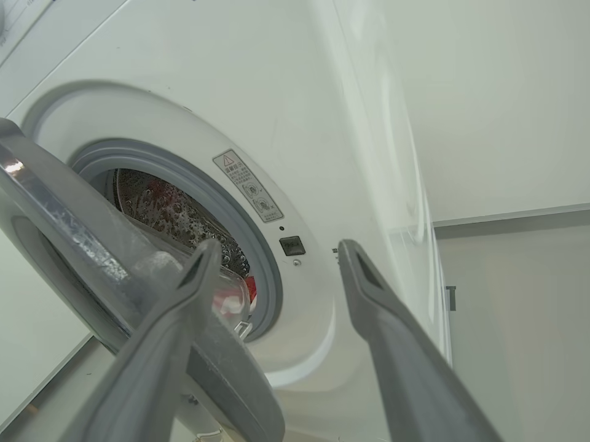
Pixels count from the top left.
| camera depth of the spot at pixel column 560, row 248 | 28 in |
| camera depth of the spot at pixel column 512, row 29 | 23 in |
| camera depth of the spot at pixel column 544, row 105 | 25 in |
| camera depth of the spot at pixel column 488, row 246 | 32 in |
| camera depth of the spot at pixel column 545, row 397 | 19 in |
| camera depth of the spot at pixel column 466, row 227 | 36 in |
